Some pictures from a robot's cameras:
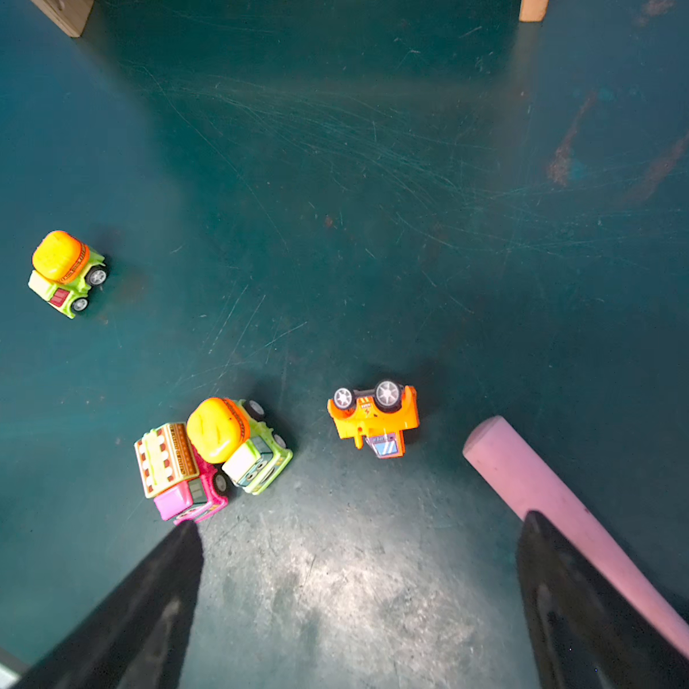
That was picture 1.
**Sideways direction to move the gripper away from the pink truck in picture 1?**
right

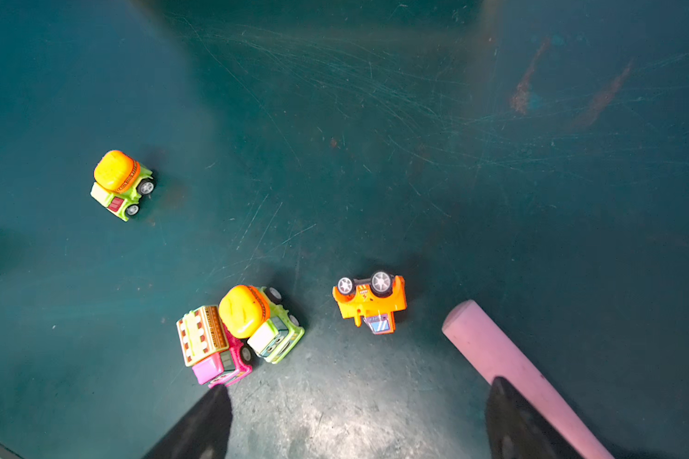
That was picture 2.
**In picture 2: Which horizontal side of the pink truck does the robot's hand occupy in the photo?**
right

